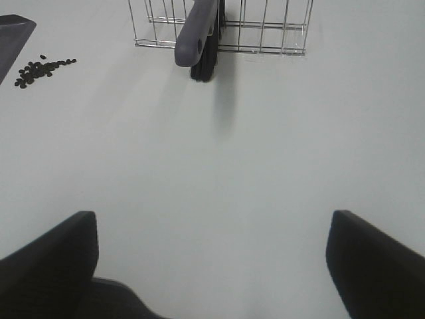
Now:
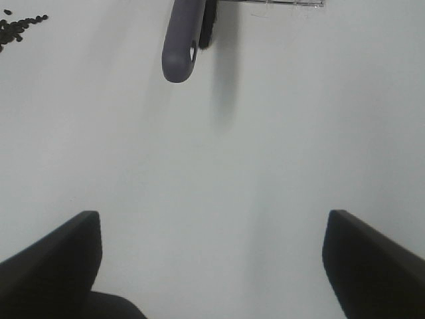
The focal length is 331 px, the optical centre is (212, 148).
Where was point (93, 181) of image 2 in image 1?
[101, 178]
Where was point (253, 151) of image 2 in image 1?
[250, 154]
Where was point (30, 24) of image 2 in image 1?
[60, 65]
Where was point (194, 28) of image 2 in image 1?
[201, 33]
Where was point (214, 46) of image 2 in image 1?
[214, 80]
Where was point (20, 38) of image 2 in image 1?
[50, 74]
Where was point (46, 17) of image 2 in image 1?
[75, 61]
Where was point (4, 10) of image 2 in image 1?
[40, 56]
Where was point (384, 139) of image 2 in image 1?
[368, 145]
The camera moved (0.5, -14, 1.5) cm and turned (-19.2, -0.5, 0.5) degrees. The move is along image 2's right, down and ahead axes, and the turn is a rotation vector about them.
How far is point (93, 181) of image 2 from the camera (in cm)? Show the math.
In image 1: (101, 178)
Lens distortion: small
Without the rotation = (101, 178) rotated by (19.2, 0.5, -0.5) degrees = (101, 66)
Parallax in y = 66 - 181 = -115 px
Pixels from centre = 66 - 148 = -82 px
Depth = (focal length * move down - pixels from centre * move ahead) / parallax = (331 * (-14) - (-82) * 1.5) / (-115) = (-4634 - (-123)) / (-115) = -4511 / (-115) = 39.2 cm
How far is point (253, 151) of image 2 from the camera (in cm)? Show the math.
In image 1: (250, 154)
Lens distortion: small
Without the rotation = (250, 154) rotated by (19.2, 0.5, -0.5) degrees = (255, 39)
Parallax in y = 39 - 151 = -112 px
Pixels from centre = 39 - 148 = -109 px
Depth = (focal length * move down - pixels from centre * move ahead) / parallax = (331 * (-14) - (-109) * 1.5) / (-112) = (-4634 - (-163.5)) / (-112) = -4470.5 / (-112) = 39.9 cm
